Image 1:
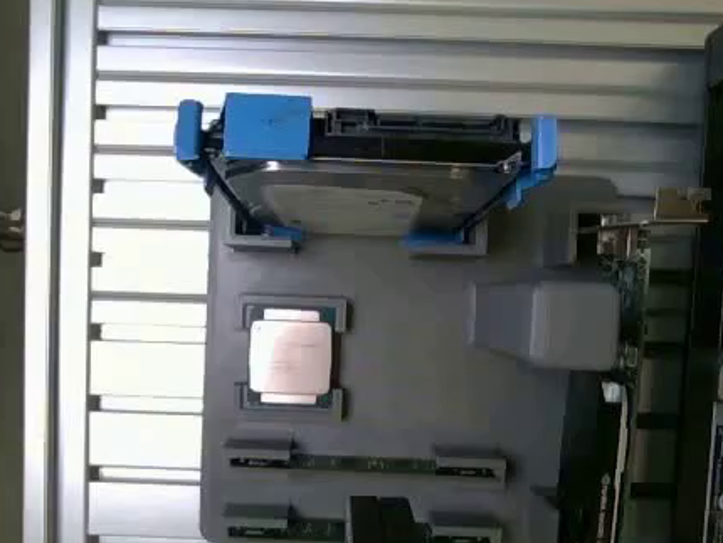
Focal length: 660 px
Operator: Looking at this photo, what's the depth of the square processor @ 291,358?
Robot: approximately 13.3 inches
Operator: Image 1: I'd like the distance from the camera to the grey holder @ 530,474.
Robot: approximately 13.9 inches
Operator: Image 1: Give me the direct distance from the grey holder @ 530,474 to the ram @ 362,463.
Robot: approximately 3.6 inches
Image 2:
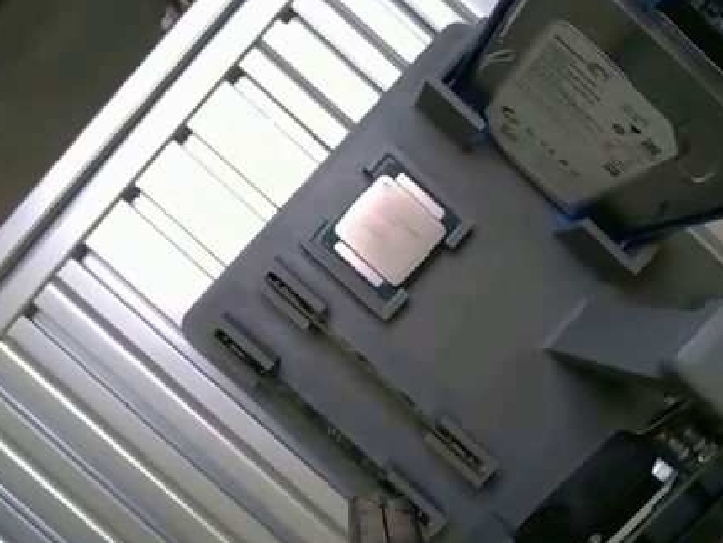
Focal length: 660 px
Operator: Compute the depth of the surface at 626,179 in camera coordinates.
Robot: approximately 10.3 inches
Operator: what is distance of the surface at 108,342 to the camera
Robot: approximately 13.1 inches
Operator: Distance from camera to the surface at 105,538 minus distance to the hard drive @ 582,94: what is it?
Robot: approximately 3.5 inches
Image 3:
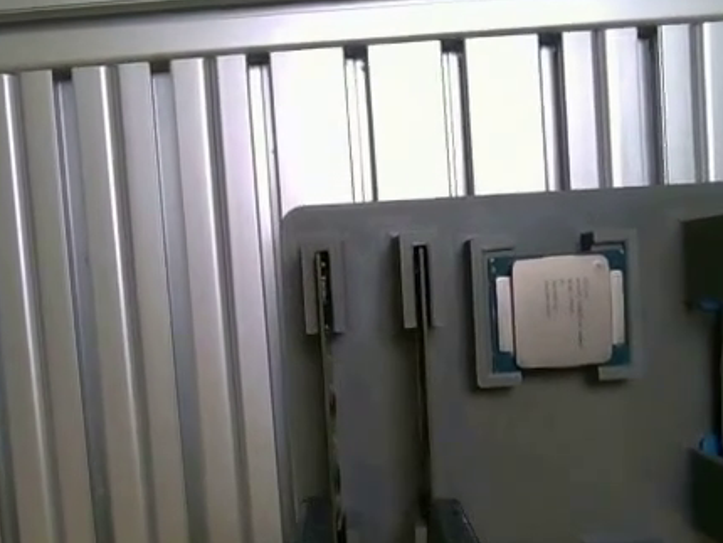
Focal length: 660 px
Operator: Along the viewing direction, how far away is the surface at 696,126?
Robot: approximately 11.3 inches
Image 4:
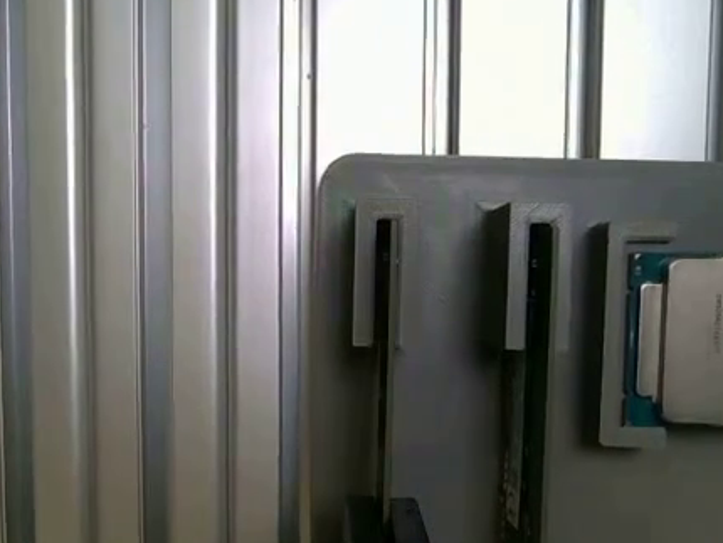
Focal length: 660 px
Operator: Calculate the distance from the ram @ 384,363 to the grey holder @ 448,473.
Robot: approximately 1.5 inches
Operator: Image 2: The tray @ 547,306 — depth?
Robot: approximately 13.1 inches
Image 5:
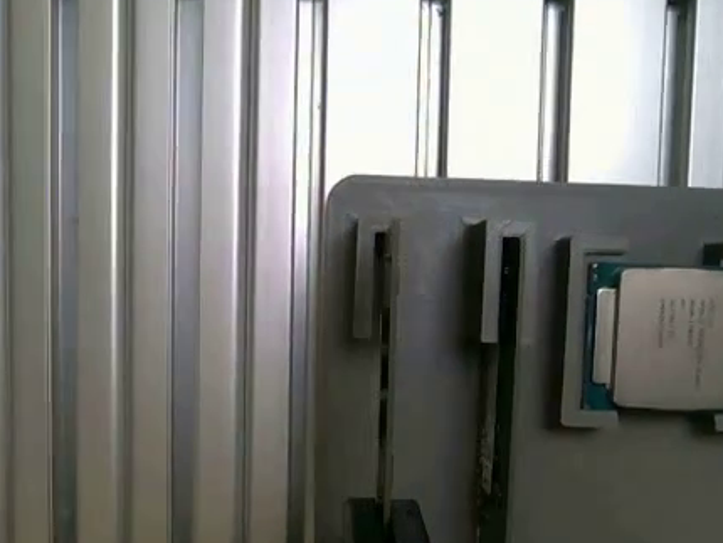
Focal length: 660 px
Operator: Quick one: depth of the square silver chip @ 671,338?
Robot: approximately 7.8 inches
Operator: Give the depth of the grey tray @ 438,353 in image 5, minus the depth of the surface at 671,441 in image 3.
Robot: -2.4 inches
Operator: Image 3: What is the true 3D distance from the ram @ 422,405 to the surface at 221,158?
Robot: approximately 5.1 inches
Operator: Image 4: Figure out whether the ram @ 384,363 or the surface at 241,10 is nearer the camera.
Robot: the ram @ 384,363
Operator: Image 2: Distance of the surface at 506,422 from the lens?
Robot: approximately 12.9 inches
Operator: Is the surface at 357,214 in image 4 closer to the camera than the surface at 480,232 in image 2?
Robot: yes
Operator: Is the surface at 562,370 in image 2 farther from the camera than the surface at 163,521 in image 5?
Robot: yes
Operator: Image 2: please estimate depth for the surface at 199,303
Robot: approximately 12.9 inches
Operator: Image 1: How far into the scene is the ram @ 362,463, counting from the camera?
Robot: approximately 13.8 inches
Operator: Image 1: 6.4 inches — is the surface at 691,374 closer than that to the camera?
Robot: no
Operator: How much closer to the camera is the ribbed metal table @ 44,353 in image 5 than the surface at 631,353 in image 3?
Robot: 1.9 inches
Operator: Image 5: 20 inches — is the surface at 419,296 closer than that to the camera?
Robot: yes
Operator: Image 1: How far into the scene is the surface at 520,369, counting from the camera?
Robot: approximately 14.0 inches
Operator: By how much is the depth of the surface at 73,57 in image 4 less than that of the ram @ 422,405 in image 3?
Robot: 3.0 inches
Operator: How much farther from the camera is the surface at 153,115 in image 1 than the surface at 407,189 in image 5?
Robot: 6.1 inches
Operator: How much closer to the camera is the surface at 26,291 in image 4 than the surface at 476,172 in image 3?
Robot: 3.7 inches
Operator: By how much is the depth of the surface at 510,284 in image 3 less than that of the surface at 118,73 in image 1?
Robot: 4.4 inches
